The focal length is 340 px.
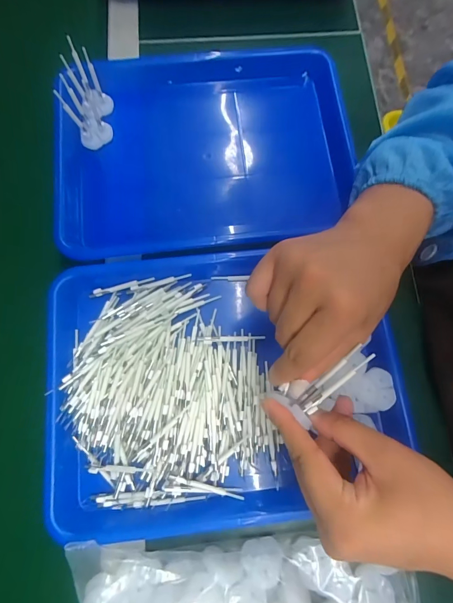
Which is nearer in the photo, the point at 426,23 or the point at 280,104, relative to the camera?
the point at 280,104

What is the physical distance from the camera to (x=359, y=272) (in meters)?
0.218

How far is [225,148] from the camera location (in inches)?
16.04

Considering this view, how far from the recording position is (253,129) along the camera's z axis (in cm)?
41.7

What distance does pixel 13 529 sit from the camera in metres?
0.598

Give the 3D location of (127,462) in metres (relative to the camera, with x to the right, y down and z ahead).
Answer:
(-0.089, 0.145, 0.304)

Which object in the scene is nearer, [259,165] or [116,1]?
[259,165]

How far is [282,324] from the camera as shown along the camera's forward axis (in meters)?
0.239

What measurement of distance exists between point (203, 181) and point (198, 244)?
0.097 m

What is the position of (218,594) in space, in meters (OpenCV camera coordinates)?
(-0.006, 0.235, 0.271)

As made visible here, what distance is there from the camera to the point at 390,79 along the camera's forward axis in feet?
4.277

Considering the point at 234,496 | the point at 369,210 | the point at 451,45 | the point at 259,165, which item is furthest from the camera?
the point at 451,45

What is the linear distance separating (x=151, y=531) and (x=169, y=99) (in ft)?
1.538

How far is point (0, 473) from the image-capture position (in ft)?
2.129

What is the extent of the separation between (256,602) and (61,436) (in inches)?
8.89

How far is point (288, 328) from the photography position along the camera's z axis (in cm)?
23.4

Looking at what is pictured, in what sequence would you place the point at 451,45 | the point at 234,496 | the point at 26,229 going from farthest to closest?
the point at 451,45 > the point at 26,229 > the point at 234,496

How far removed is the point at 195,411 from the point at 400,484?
6.90 inches

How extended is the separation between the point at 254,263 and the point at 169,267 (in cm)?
8.8

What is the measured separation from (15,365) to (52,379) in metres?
0.541

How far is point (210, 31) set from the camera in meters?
0.437

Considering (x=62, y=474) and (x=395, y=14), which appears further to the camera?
(x=395, y=14)

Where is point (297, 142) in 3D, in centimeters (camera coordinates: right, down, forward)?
(8.7, -19.7, 41.7)
